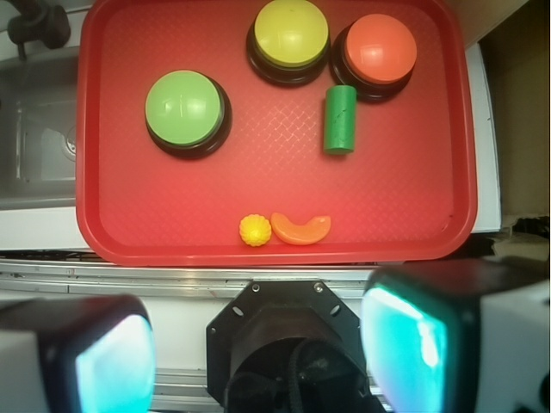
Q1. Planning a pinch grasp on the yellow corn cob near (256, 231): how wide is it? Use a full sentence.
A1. Side to side, the width of the yellow corn cob near (256, 231) is about 3.0 cm.

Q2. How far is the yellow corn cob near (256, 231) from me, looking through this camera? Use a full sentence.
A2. From the lens, the yellow corn cob near (256, 231) is about 25.7 cm away.

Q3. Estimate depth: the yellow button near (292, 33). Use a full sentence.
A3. From the viewpoint of this photo, the yellow button near (292, 33) is 26.0 cm away.

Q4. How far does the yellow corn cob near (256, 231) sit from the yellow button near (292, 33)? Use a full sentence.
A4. Between the yellow button near (292, 33) and the yellow corn cob near (256, 231), the distance is 18.9 cm.

